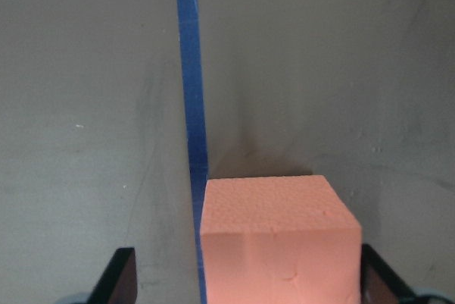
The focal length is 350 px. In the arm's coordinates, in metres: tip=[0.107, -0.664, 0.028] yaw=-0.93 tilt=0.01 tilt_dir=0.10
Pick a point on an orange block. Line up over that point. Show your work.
Orange block: at (277, 240)
Spot straight below the gripper: (240, 253)
Offset right in the picture ≈ 0.012 m
Offset up in the picture ≈ 0.019 m
Picture right, in the arm's axes = (cos(yaw), sin(yaw)) = (cos(-0.93), sin(-0.93)) = (0.598, -0.802)
Picture up, in the arm's axes = (-sin(yaw), cos(yaw)) = (0.802, 0.598)
Move = offset right × picture right + offset up × picture up = 0.012 × (0.598, -0.802) + 0.019 × (0.802, 0.598) = (0.022, 0.002) m
New position = tip + move = (0.107, -0.664) + (0.022, 0.002) = (0.129, -0.662) m
Distance to move = √(0.022² + 0.002²) = 0.022 m
Lined up to begin with (within 0.02 m)? 0.022 ≥ 0.02, so no
